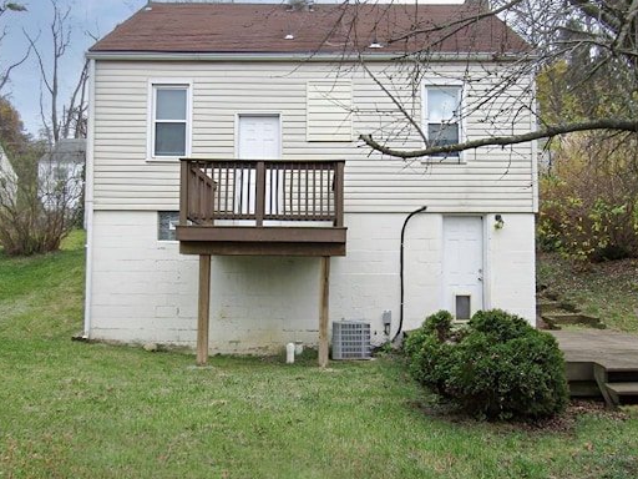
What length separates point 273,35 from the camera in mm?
10774

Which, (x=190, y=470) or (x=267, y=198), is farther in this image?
(x=267, y=198)

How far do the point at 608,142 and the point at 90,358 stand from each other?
7355 mm

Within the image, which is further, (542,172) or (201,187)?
(542,172)

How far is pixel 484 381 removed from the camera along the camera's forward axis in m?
4.97

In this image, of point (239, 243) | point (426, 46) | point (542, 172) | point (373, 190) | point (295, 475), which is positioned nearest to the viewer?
point (295, 475)

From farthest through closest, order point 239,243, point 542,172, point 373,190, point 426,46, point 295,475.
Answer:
point 542,172 → point 373,190 → point 239,243 → point 426,46 → point 295,475

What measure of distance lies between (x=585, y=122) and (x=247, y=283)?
6920 millimetres

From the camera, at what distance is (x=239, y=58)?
10.0 metres

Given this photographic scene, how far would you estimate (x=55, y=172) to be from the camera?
1598cm

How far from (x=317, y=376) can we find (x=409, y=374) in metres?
1.25

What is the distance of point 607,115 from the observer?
18.5 ft

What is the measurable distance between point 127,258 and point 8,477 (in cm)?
648

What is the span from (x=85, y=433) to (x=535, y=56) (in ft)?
14.9

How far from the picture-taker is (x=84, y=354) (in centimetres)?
851

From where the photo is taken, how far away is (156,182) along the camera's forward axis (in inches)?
391

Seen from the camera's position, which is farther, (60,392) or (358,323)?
(358,323)

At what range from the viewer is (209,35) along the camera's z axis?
1070 centimetres

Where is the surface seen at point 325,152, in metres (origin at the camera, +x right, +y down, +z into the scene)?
(0.12, -1.52, 9.97)

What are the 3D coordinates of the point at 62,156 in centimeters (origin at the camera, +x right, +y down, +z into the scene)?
(-846, -273, 1896)

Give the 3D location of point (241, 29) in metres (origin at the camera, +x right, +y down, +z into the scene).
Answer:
(-1.49, -4.03, 11.04)

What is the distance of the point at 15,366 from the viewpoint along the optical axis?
24.1 ft

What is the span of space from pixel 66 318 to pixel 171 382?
5018 millimetres
